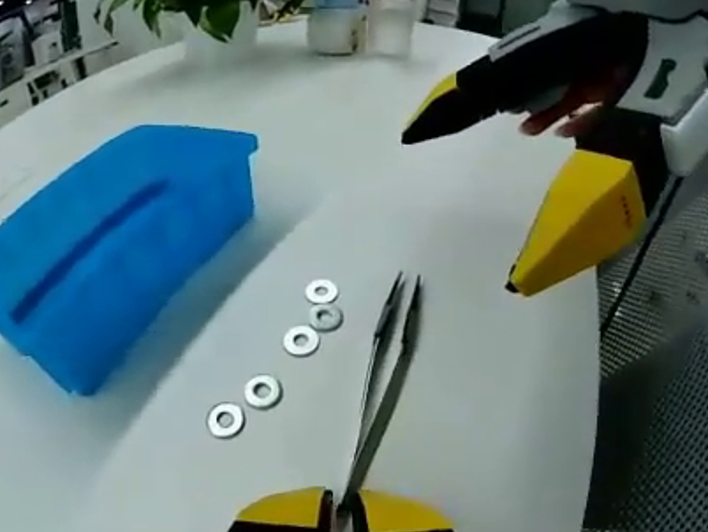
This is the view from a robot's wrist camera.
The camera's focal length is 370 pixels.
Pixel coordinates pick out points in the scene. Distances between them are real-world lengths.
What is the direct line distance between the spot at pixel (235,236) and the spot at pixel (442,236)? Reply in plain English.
roughly 128 millimetres
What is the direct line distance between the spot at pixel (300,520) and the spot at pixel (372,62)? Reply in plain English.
roughly 665 millimetres
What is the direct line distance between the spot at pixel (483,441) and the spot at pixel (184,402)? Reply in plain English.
roughly 128 millimetres
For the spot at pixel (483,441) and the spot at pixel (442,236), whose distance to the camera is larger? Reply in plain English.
The spot at pixel (442,236) is more distant.
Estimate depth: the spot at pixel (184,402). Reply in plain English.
The spot at pixel (184,402) sits about 140 millimetres away.
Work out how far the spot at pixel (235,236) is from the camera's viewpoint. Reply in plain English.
Somewhere near 220 millimetres.
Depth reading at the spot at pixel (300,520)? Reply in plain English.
76 millimetres, roughly.
